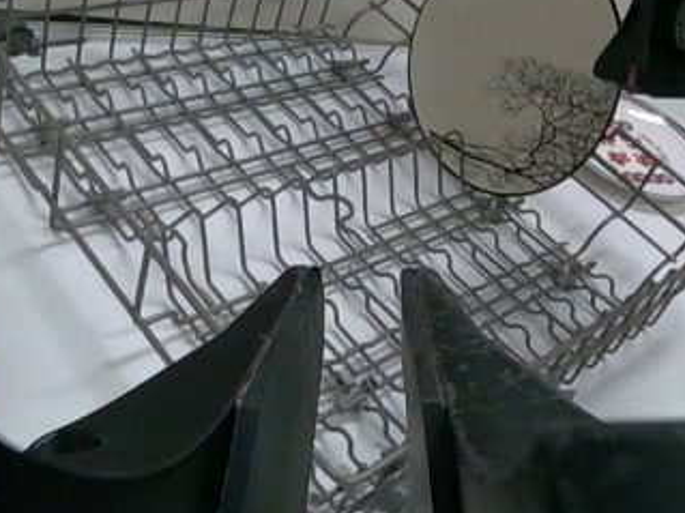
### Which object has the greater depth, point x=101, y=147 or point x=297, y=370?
Point x=101, y=147 sits farther back.

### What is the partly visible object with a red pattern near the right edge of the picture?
It appears to be a white plate decorated with a red pattern.

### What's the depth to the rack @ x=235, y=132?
67.8 centimetres.

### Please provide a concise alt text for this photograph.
Two dark gripper fingers point toward a gray wire dish rack on a white surface, with decorated plates nearby.

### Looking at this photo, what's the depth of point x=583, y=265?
The camera is 68.3 centimetres from point x=583, y=265.

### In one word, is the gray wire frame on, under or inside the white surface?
On

